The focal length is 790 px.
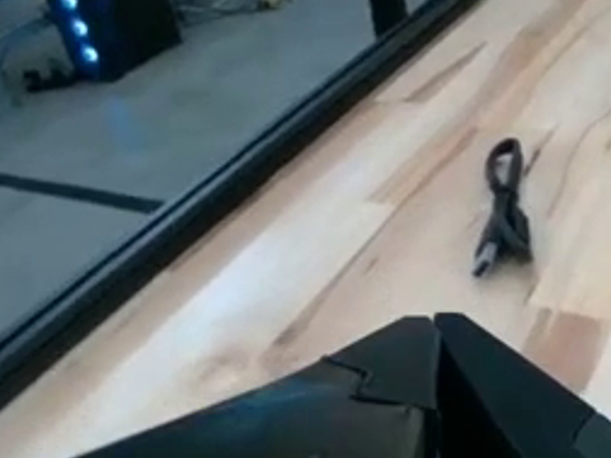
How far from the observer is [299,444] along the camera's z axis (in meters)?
0.060

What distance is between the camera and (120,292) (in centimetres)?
41.0

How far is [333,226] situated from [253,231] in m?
0.046

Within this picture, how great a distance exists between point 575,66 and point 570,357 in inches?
10.97

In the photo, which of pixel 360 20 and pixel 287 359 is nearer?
pixel 287 359

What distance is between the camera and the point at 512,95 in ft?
1.637

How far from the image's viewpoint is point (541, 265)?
1.152ft

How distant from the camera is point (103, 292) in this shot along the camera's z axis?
40.6 cm

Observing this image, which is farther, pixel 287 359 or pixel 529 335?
pixel 287 359

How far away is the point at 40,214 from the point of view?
8.075 feet

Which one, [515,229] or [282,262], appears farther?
[282,262]

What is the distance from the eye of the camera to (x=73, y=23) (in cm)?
336.8

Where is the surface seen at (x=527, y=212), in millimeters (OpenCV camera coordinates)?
(112, -9, 389)

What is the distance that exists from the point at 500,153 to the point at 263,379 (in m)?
0.191

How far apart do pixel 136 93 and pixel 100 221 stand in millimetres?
1033

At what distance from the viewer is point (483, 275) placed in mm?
357

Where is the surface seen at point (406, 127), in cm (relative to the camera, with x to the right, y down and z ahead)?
(6.5, -6.5, 49.8)

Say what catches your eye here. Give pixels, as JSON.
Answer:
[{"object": "small black cable", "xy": [505, 207]}]
